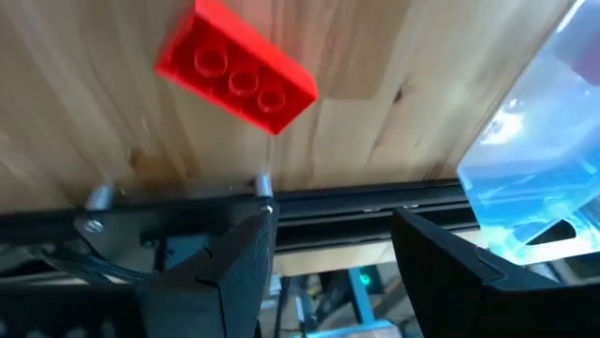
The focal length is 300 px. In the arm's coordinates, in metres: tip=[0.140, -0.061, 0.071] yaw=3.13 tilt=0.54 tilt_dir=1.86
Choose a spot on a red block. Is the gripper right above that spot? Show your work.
Red block: pixel (235, 68)
Where the gripper would land: (306, 112)
Gap right in the image ~ -0.029 m
Gap up in the image ~ 0.028 m
Image right, in the arm's axes = (cos(yaw), sin(yaw)) = (cos(3.13), sin(3.13)) = (-1.000, 0.012)
Image up, in the arm's axes = (-sin(yaw), cos(yaw)) = (-0.012, -1.000)
Move = gap right * image right + gap up * image up = -0.029 * (-1.000, 0.012) + 0.028 * (-0.012, -1.000) = (0.029, -0.028) m
Goal = tip + move = (0.140, -0.061) + (0.029, -0.028) = (0.169, -0.089) m
Length of the move = sqrt(0.029**2 + (-0.028)**2) = 0.040 m
Lined up (within 0.02 m)? 0.040 >= 0.02, so no
